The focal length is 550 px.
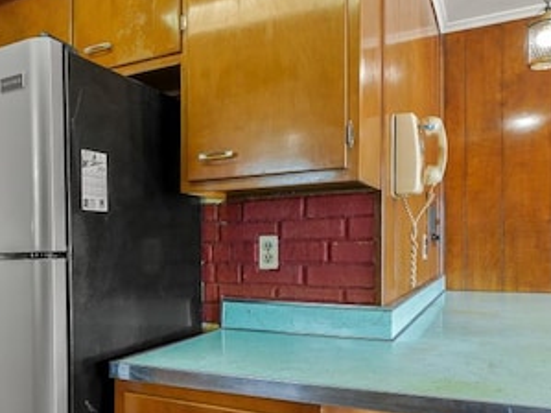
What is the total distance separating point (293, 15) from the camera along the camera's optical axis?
62.4 inches

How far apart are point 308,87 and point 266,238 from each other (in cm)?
55

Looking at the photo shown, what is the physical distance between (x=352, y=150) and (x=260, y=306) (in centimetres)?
62

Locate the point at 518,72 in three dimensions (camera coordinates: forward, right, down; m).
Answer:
(3.54, 1.34, -0.74)

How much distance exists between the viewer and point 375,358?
1390mm

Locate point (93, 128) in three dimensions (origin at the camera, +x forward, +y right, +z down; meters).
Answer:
(1.36, -0.46, -0.20)

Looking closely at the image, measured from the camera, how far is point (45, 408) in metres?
1.16

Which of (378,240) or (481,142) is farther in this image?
(481,142)

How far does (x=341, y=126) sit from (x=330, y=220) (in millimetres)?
391

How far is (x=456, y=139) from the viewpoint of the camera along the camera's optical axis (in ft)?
12.0

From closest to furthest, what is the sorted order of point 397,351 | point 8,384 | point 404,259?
point 8,384 < point 397,351 < point 404,259

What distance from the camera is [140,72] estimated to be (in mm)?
1783

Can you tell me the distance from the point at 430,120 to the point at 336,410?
1.32m

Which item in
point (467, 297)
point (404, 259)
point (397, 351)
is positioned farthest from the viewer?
point (467, 297)

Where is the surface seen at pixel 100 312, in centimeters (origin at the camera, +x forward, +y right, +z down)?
(133, -44, 27)

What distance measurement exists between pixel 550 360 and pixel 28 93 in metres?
1.37

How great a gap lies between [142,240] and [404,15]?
4.35 feet

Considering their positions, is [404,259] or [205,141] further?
[404,259]

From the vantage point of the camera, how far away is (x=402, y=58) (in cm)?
217

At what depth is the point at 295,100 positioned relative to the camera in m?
1.56

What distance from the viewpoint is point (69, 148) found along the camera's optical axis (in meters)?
1.26

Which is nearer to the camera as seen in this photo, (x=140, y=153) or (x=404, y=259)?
(x=140, y=153)

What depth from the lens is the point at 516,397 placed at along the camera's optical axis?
1.06m
